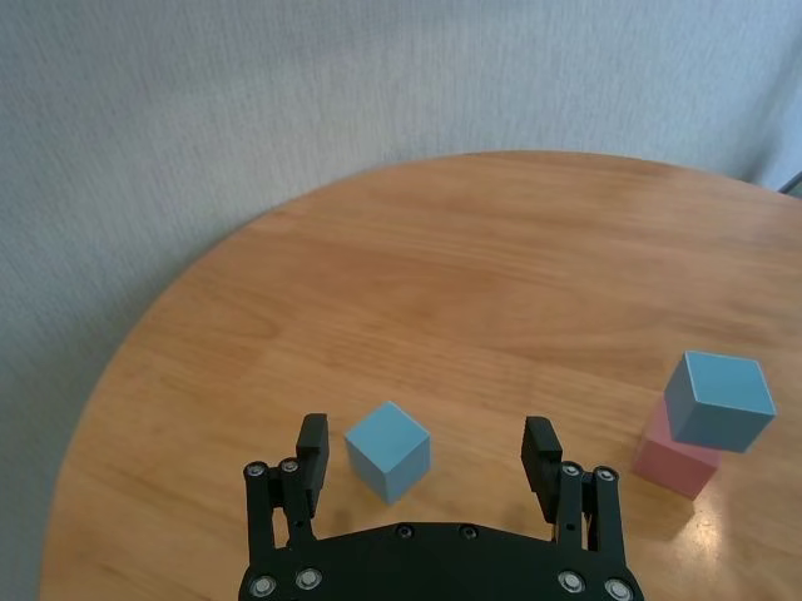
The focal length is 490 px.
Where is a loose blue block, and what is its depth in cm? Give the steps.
Location: (386, 451)
Edge pixels: (359, 420), (419, 480)
Size in the image = √((419 - 359)² + (480 - 420)²) = 85 px
Actual size ≈ 4.3 cm
Depth = focal length · actual size / size in the image = 490 · 4.3 / 85 = 24.8 cm
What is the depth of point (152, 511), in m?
0.24
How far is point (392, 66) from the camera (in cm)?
47.3
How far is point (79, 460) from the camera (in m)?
0.27
